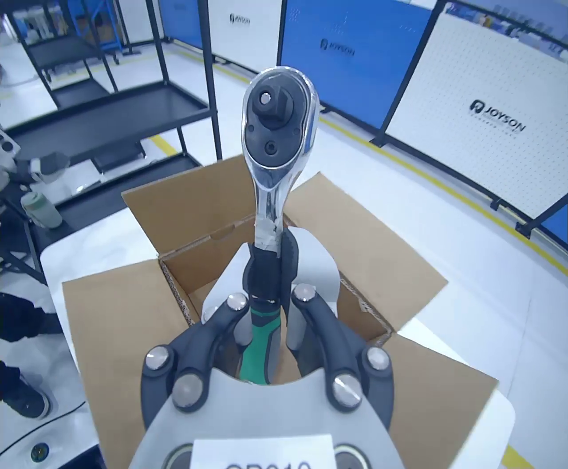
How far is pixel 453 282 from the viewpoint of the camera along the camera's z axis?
1.29 m

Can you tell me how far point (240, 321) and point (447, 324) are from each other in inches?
58.87

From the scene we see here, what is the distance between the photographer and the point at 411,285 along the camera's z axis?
1.061 ft

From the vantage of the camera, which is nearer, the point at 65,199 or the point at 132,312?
the point at 132,312

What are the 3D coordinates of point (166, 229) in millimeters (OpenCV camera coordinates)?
(-166, 0, 316)

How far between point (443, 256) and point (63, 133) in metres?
1.97

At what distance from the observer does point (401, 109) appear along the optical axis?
1904mm

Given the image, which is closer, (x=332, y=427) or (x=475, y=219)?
(x=332, y=427)

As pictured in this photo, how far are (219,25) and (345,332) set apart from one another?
12.642 ft

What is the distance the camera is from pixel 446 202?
68.48 inches

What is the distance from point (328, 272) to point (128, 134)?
29.36 inches

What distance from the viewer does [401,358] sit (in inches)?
9.55

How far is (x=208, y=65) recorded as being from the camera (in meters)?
0.64

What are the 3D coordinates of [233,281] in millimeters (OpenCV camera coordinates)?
(-20, 23, 97)

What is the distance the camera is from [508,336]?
1.12 meters

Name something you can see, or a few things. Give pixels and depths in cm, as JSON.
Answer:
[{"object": "box", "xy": [133, 319], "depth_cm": 25.7}, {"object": "wrench", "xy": [280, 120], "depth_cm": 9.1}, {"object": "green bottle", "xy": [43, 208], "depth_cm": 69.7}]

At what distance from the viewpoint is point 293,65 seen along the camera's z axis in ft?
7.68

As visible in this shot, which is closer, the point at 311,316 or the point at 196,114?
the point at 311,316
